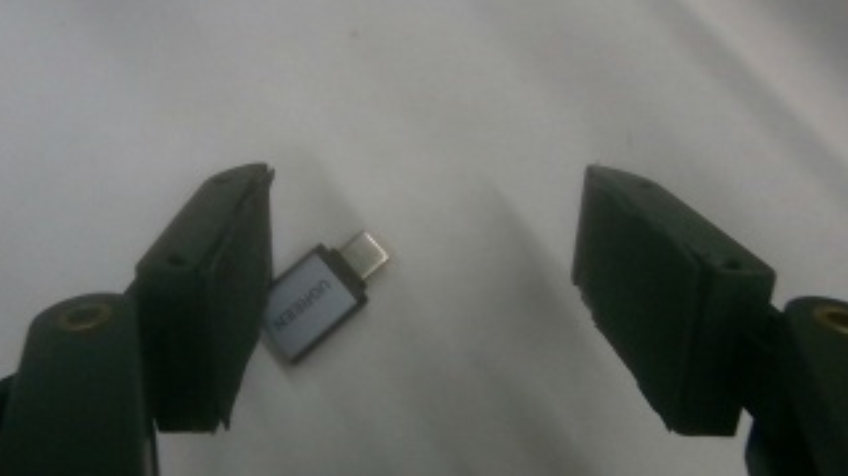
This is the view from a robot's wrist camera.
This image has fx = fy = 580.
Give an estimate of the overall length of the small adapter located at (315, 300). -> 2.8 centimetres.
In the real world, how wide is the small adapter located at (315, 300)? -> 1.3 centimetres.
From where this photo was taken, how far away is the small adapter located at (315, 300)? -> 10.7 centimetres.
